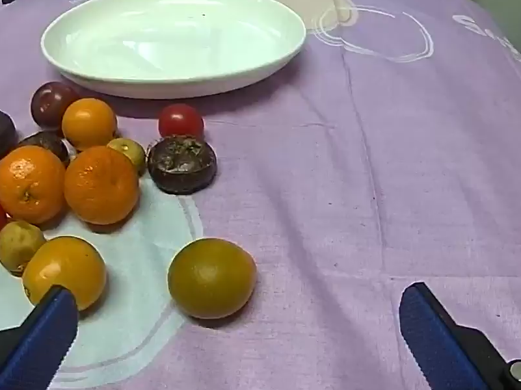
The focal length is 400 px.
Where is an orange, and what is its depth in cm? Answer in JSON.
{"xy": [101, 184], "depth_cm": 20.8}
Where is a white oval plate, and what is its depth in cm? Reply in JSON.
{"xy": [170, 41], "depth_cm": 39.5}
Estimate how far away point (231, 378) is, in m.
0.16
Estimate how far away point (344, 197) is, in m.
0.25
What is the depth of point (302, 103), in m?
0.33
